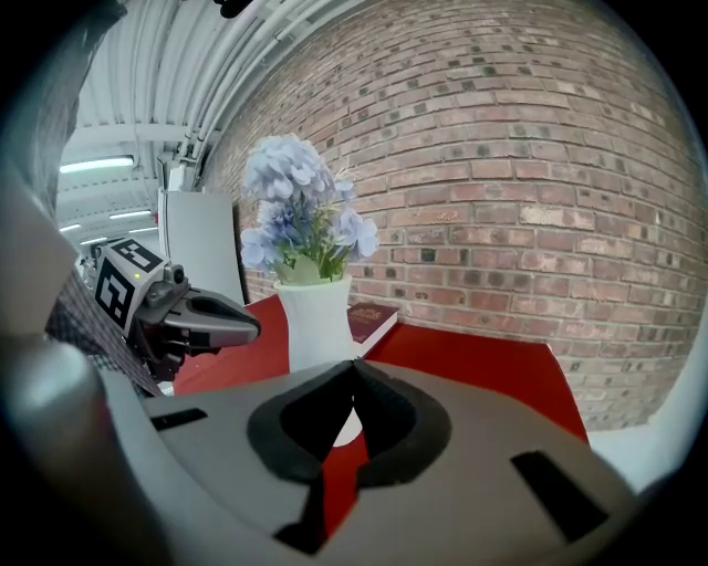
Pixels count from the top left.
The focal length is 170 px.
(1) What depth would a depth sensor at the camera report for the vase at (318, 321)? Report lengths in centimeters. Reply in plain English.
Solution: The camera is 15.4 cm from the vase at (318, 321).
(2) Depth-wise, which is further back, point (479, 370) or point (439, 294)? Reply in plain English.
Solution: Point (439, 294) is further away.
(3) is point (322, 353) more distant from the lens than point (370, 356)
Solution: no
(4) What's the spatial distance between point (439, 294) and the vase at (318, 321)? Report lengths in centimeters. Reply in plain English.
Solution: 42.8 cm or so.
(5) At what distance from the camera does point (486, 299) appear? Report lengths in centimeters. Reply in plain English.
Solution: It's roughly 39.1 cm from the lens.
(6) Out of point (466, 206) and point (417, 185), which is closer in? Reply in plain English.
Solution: Point (466, 206) is the nearer one.
